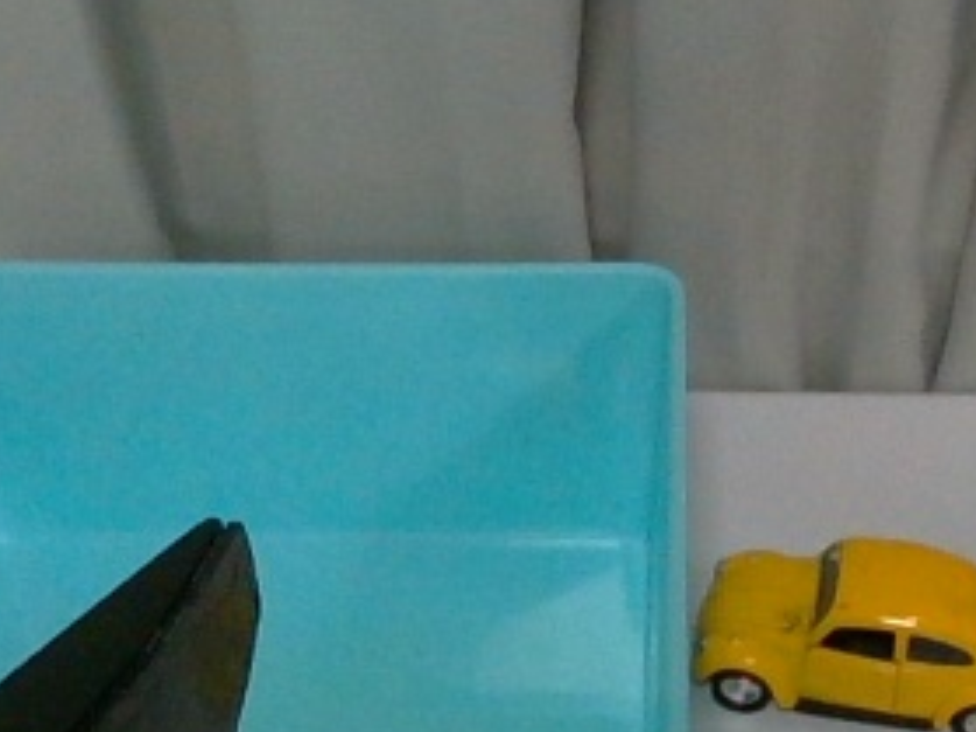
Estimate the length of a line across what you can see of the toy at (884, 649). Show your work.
Physical span ≈ 5.1 cm
Opposite edges: (875, 720), (900, 540)
Span in pixels = sqrt((900 - 875)^2 + (720 - 540)^2) = 182 px
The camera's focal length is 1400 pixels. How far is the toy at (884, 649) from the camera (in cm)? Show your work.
Depth = focal length * physical span / span in pixels = 1400 * 5.1 / 182 = 39.2 cm
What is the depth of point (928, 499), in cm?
48.3
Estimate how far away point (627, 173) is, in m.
0.483
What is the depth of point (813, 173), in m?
0.481
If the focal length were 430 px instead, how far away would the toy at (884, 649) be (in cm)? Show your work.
Depth = focal length * physical span / span in pixels = 430 * 5.1 / 182 = 12.0 cm
